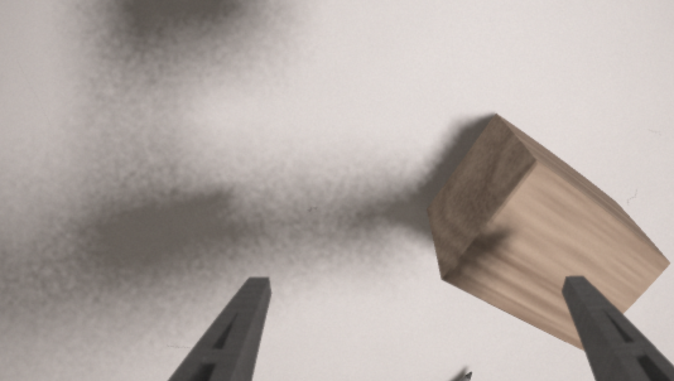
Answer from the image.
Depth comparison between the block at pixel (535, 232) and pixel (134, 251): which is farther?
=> pixel (134, 251)
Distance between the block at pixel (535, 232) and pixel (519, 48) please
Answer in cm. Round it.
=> 7
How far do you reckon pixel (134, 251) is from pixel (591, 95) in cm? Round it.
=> 20
